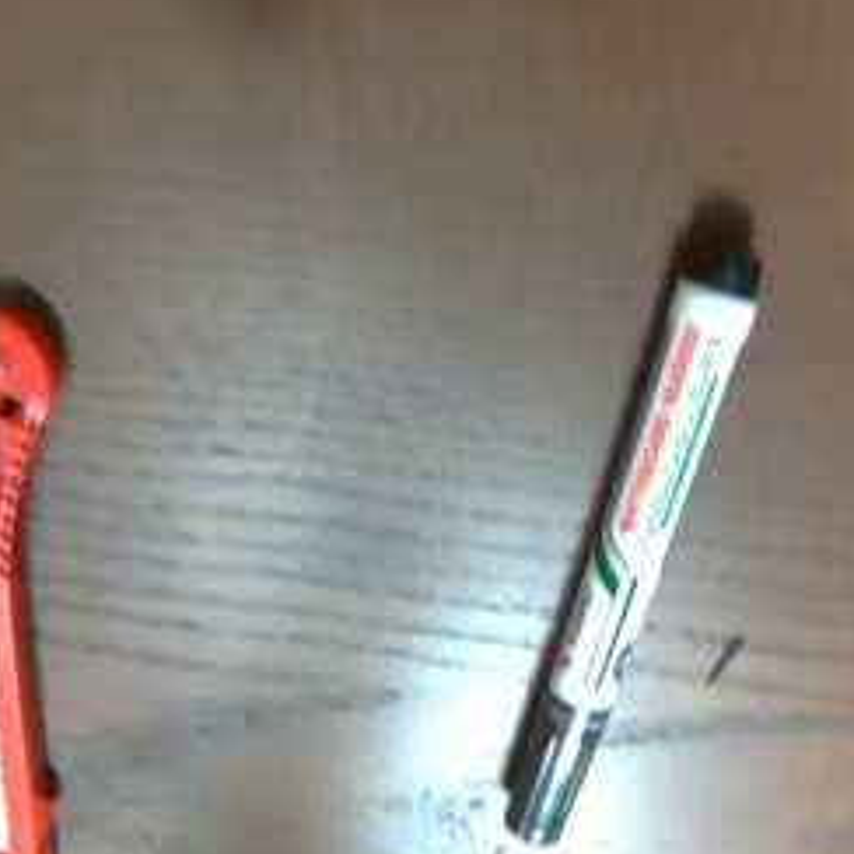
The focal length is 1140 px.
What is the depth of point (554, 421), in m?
0.236
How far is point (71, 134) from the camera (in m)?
0.210
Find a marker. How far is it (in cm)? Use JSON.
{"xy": [715, 295], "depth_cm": 21.3}
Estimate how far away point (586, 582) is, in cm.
24.0
